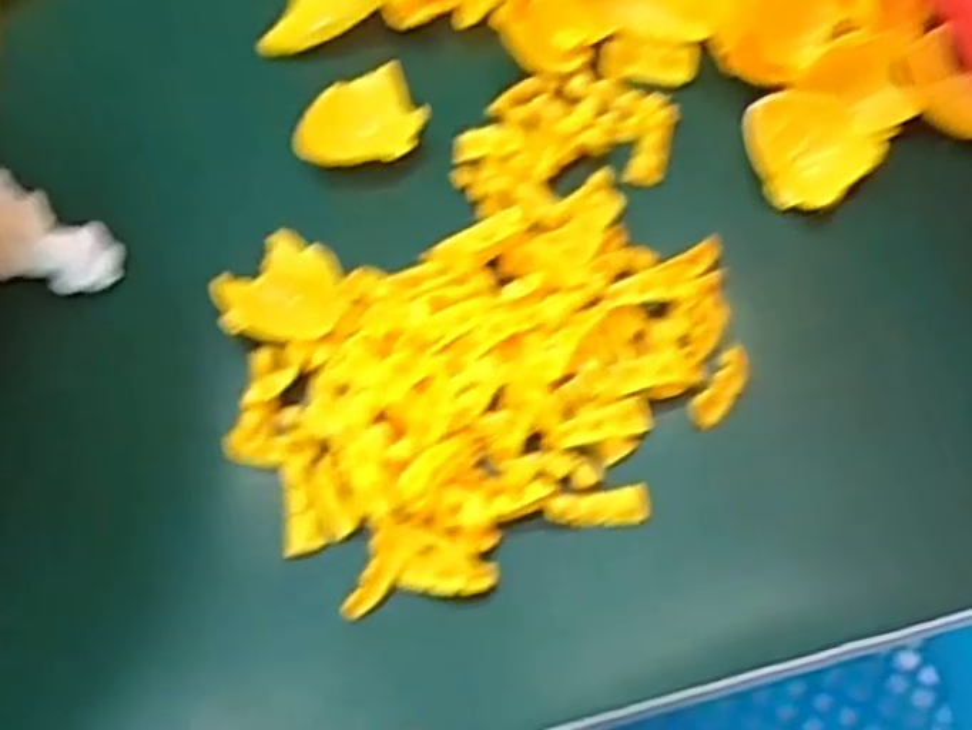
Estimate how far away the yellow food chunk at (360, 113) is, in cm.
39.8
